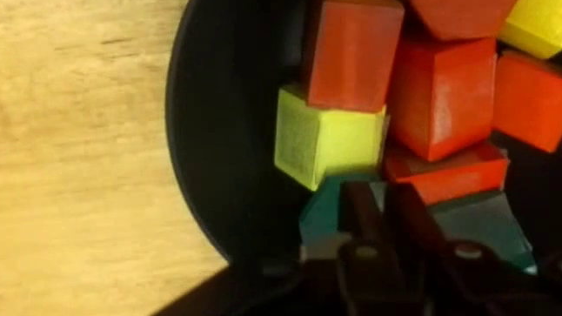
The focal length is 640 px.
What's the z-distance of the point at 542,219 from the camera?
Roughly 25.4 centimetres
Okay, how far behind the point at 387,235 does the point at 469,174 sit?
Roughly 9.0 centimetres
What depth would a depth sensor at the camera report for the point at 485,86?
Roughly 23.0 centimetres
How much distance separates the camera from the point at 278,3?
Roughly 23.4 centimetres
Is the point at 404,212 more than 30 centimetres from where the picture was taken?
No
